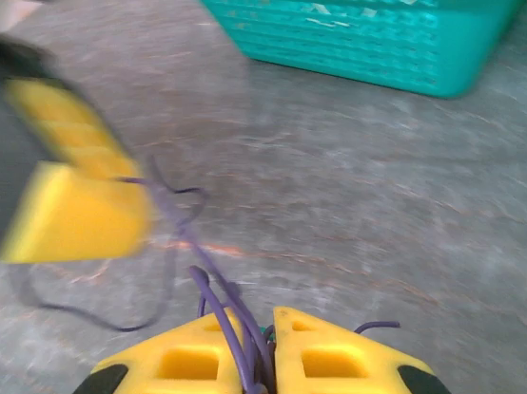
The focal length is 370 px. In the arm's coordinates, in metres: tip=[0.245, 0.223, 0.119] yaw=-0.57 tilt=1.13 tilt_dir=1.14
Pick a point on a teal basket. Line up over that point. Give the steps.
Teal basket: at (417, 26)
Spot straight below the gripper: (328, 389)
Offset right in the picture ≈ 0.077 m
Offset up in the picture ≈ 0.158 m
Picture right, in the arm's axes = (cos(yaw), sin(yaw)) = (cos(-0.57), sin(-0.57)) = (0.842, -0.540)
Picture up, in the arm's axes = (-sin(yaw), cos(yaw)) = (0.540, 0.842)
Move = offset right · picture right + offset up · picture up = 0.077 · (0.842, -0.540) + 0.158 · (0.540, 0.842) = (0.150, 0.091) m
Goal = tip + move = (0.245, 0.223) + (0.150, 0.091) = (0.395, 0.314) m
Distance to move = √(0.150² + 0.091²) = 0.175 m
Already lined up (within 0.02 m)? 0.175 ≥ 0.02, so no
